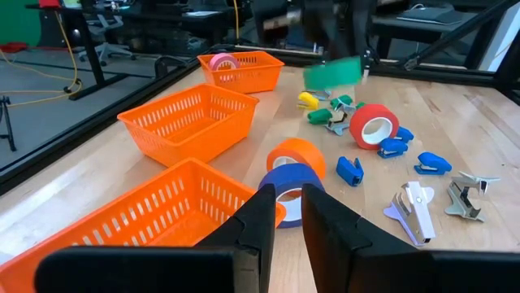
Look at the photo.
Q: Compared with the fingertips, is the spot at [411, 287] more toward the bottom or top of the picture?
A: bottom
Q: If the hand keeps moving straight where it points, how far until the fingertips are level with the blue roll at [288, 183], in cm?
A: 10.6 cm
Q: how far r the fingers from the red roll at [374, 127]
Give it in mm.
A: 293 mm
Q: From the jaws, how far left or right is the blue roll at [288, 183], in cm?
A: right by 1.2 cm
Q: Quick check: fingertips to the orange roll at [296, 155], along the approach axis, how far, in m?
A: 0.150 m
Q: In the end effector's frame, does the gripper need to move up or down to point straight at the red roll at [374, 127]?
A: down
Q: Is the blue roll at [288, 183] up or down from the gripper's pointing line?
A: down
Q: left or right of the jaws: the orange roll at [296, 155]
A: right
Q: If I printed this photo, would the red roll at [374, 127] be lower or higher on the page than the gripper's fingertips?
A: higher
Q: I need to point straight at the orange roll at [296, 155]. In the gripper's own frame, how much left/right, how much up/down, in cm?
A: right by 2.4 cm / down by 4.0 cm
